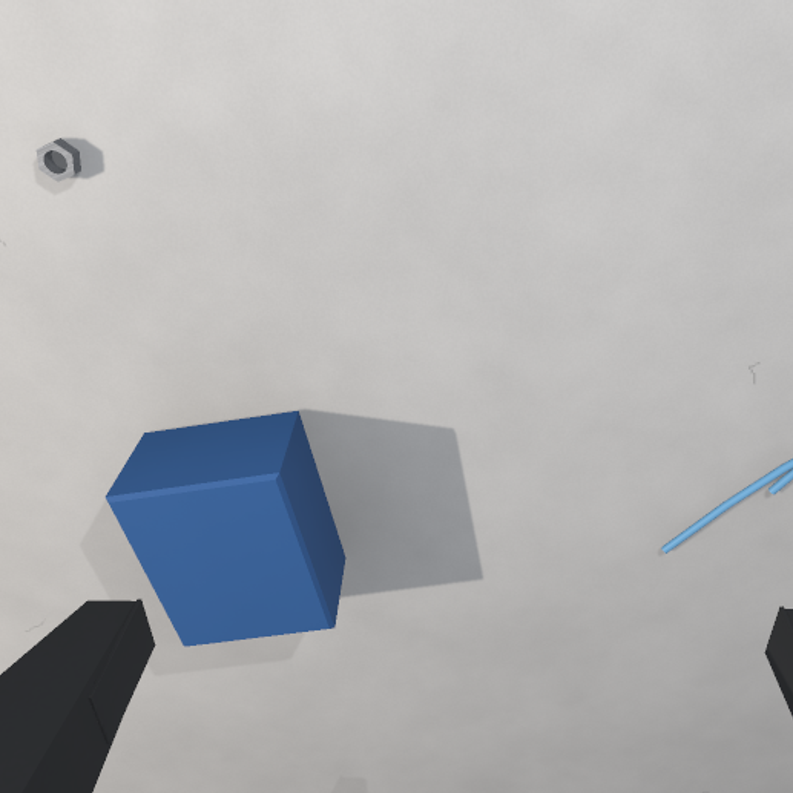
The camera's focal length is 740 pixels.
If I wanted my jaws lined up with the spot at x=712, y=723, how far would I slide sideways? Answer in centimeters. No need to be exact. Don't use digits.
Answer: Twelve centimetres right
Tell me the horizontal and vertical moves to align the end effector with the nut. Answer in centimeters. No need to be exact. Don't use digits.
Answer: Twelve centimetres left, four centimetres up
How far should you strafe to line up with the block @ x=232, y=528? Answer in centimeters. No need to be exact. Don't use digits.
Answer: Seven centimetres left
